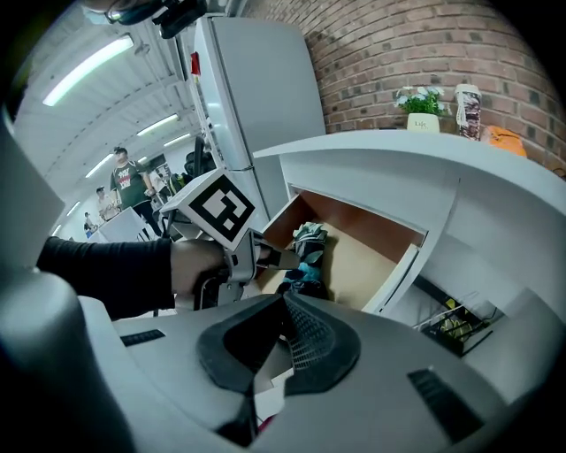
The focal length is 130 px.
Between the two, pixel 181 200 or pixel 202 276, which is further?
pixel 202 276

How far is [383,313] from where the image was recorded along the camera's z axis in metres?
0.19

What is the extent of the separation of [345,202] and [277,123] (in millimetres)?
559

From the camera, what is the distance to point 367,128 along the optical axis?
19.53 inches

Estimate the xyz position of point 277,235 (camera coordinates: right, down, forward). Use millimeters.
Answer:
(-14, 21, 368)

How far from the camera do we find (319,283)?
240mm

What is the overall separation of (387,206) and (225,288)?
21.0cm

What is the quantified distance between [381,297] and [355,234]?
6.38 inches

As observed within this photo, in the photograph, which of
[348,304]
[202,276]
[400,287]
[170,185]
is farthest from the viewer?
[170,185]

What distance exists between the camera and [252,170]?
569 millimetres

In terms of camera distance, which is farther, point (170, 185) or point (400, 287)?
point (170, 185)

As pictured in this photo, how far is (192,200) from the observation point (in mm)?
100

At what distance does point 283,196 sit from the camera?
703 mm

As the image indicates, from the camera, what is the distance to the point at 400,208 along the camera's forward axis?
0.386 ft

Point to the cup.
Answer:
(467,111)

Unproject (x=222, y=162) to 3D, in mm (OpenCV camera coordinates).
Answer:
(-470, -518, 930)

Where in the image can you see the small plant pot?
[422,111]

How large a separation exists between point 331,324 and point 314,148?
0.462ft

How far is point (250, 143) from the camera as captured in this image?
510mm
